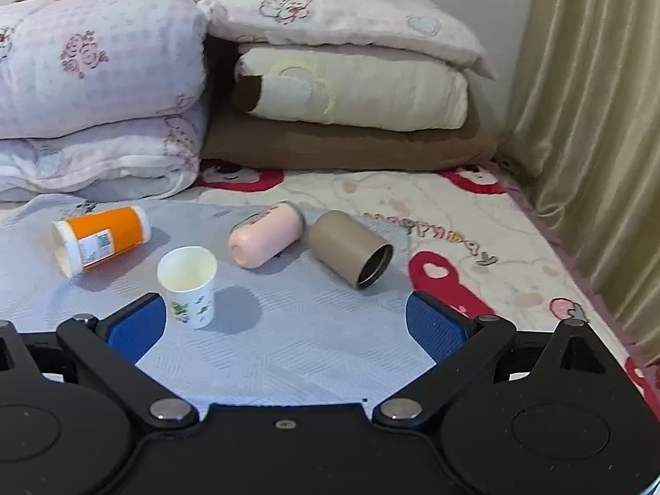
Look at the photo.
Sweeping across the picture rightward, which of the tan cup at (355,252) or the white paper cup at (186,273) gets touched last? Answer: the tan cup
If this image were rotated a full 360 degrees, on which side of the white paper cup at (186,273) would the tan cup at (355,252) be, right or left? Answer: right
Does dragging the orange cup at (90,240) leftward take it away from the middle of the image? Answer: yes
